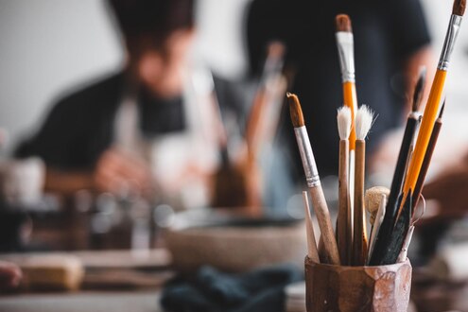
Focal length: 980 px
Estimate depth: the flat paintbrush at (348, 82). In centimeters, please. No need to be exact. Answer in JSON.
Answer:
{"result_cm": 76}
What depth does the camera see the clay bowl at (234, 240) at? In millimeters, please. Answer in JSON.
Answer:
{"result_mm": 1235}
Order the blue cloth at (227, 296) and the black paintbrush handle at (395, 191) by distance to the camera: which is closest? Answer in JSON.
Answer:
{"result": "black paintbrush handle"}
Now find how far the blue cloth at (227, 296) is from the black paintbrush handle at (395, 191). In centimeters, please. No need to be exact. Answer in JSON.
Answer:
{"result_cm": 37}
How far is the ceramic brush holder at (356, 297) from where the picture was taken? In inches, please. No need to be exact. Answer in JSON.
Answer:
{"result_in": 28}
